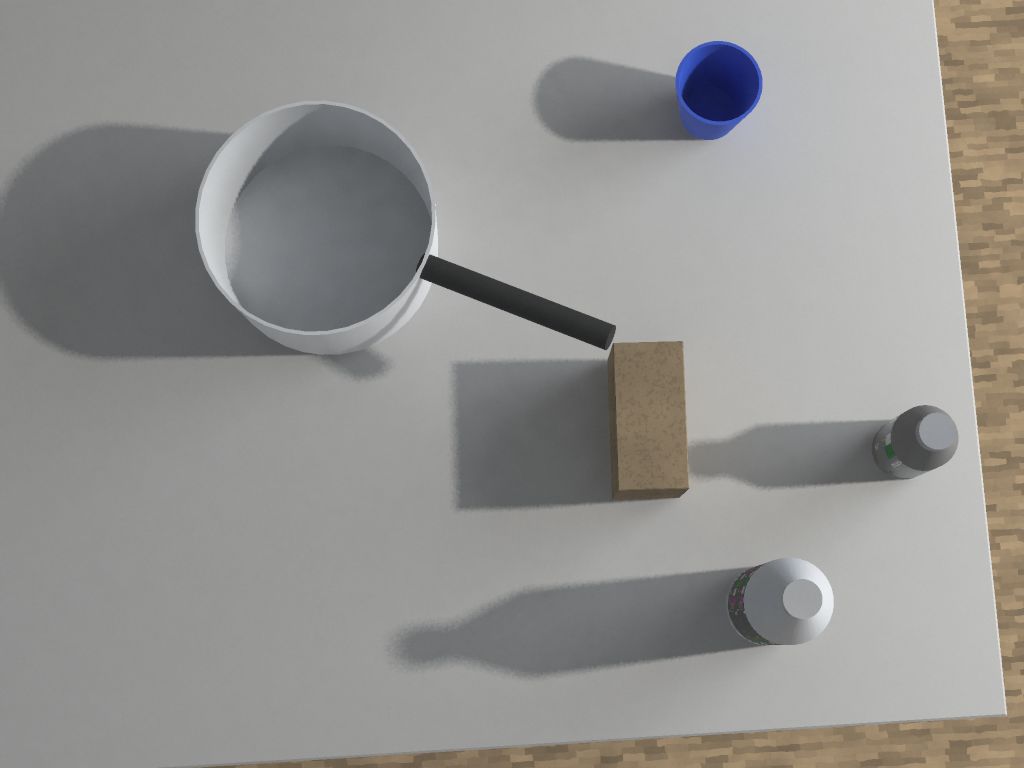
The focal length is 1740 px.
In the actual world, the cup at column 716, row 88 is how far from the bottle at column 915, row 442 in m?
0.38
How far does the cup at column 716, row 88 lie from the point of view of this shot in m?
1.58
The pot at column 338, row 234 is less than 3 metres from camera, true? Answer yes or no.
Yes.
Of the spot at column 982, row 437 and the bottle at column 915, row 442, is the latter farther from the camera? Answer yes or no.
No.
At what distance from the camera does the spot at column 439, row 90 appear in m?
1.58
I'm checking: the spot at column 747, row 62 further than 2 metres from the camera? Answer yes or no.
No.
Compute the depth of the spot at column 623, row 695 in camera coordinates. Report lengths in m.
1.50
